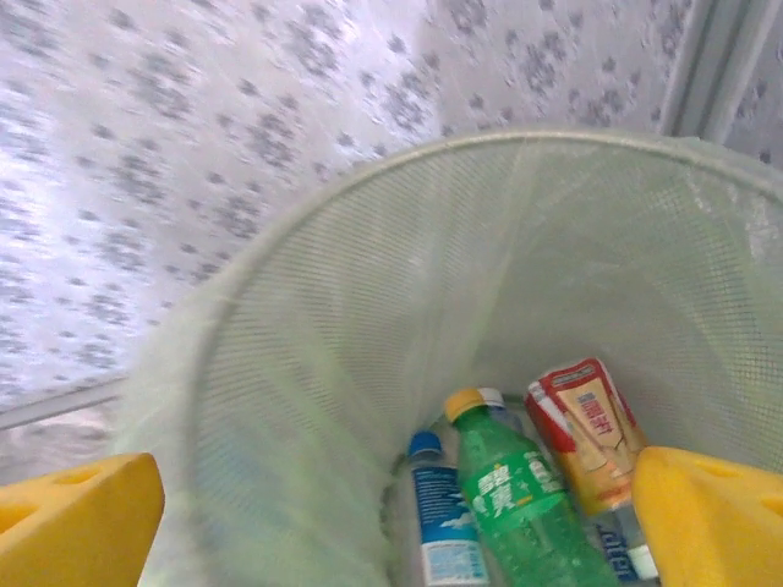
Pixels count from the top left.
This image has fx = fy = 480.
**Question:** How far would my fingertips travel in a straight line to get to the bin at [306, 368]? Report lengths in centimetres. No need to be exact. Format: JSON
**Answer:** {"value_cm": 17}

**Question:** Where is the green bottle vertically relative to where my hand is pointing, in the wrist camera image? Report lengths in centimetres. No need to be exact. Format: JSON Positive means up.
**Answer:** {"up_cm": -18}

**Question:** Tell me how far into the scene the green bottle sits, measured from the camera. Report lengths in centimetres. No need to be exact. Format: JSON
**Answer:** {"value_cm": 30}

